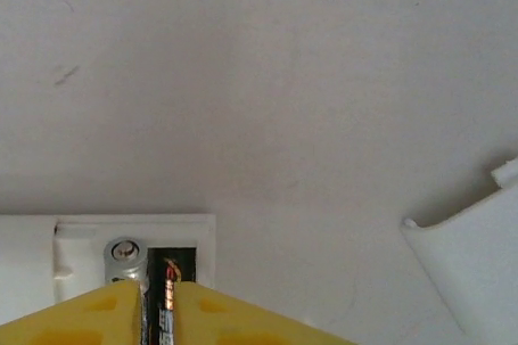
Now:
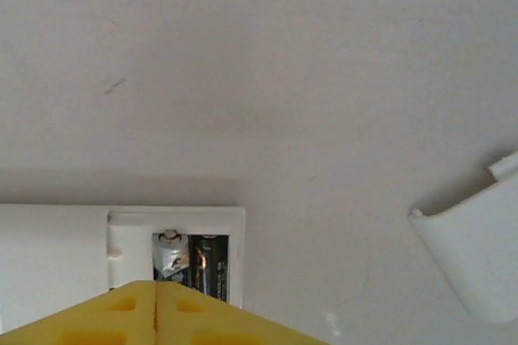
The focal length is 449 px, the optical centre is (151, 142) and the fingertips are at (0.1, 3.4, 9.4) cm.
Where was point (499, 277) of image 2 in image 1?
[501, 296]
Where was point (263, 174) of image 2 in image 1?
[237, 178]
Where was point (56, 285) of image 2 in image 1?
out of view
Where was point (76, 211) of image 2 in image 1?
[18, 222]
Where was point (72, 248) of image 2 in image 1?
[12, 267]
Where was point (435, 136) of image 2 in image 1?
[432, 136]
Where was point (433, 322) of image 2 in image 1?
out of view
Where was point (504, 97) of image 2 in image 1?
[510, 93]
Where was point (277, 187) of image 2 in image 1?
[253, 192]
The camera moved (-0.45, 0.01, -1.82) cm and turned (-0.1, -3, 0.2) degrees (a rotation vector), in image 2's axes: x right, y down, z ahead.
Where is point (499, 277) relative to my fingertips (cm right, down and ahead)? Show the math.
Match in image 1: (501, 296)
Lens distortion: small
Without the rotation = (501, 296) rotated by (0.1, 3, -0.2) degrees = (541, 301)
Disparity in x = 541 − 499 = 42 px
Pixels from centre = 541 − 151 = 390 px
Depth = (focal length × move right − pixels from centre × move ahead) / disparity = (449 × (-0.45) − 390 × (-1.82)) / 42 = (-202.05 − (-709.8)) / 42 = 507.75 / 42 = 12.1 cm
Right of the camera = (x − centre x) × depth / focal length = (499 − 151) × 12.1 / 449 = 9.4 cm
Down from the camera = (y − centre y) × depth / focal length = (277 − 142) × 12.1 / 449 = 3.6 cm
Offset = (right, down, depth) − fingertips = (9.4, 3.6, 12.1) − (0.1, 3.4, 9.4) = (9.3, 0.2, 2.7) cm
If I closed now, would that point be between the fingertips? no
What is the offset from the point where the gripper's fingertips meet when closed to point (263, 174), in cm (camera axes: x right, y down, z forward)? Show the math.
Match in image 1: (237, 178)
Lens distortion: small
Without the rotation = (237, 178) rotated by (0.1, 3, -0.2) degrees = (262, 177)
Disparity in y = 177 − 174 = 3 px, too small to triangulate
Estimated depth ≈ 13.1 cm
Right of the camera = (x − centre x) × depth / focal length = (263 − 151) × 13.1 / 449 = 3.3 cm
Down from the camera = (y − centre y) × depth / focal length = (174 − 142) × 13.1 / 449 = 0.9 cm
Offset = (right, down, depth) − fingertips = (3.3, 0.9, 13.1) − (0.1, 3.4, 9.4) = (3.2, -2.5, 3.7) cm
If I closed now, would that point be between the fingertips? no
